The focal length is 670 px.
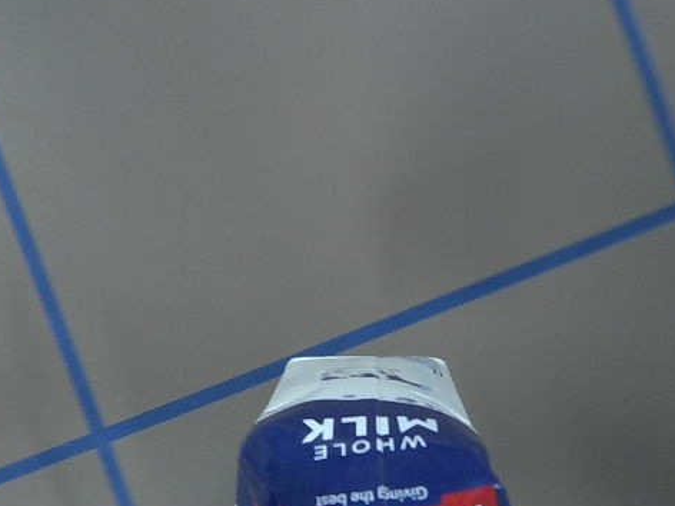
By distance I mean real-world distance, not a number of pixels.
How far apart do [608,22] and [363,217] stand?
18.4 centimetres

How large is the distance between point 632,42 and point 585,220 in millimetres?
109

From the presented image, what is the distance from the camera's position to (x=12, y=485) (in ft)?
1.311

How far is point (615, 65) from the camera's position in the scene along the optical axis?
15.53 inches

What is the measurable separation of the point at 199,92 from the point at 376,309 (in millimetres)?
168

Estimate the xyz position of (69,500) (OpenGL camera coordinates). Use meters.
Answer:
(-0.162, -0.150, -0.399)

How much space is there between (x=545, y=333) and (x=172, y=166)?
243 mm

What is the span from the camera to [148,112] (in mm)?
399

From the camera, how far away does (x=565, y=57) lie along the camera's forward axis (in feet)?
1.296

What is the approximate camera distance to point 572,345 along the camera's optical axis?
0.394 m

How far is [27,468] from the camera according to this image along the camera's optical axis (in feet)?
1.310

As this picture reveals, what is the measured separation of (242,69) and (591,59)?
8.13 inches

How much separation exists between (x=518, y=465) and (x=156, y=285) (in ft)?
0.789

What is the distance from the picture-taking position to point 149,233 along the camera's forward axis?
1.307 ft

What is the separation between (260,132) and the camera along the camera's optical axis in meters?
0.398

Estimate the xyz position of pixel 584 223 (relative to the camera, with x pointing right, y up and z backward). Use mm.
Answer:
(145, 17, -394)

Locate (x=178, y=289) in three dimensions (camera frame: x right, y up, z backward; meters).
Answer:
(-0.096, -0.022, -0.398)

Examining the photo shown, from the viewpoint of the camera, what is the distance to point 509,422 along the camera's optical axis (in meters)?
0.395
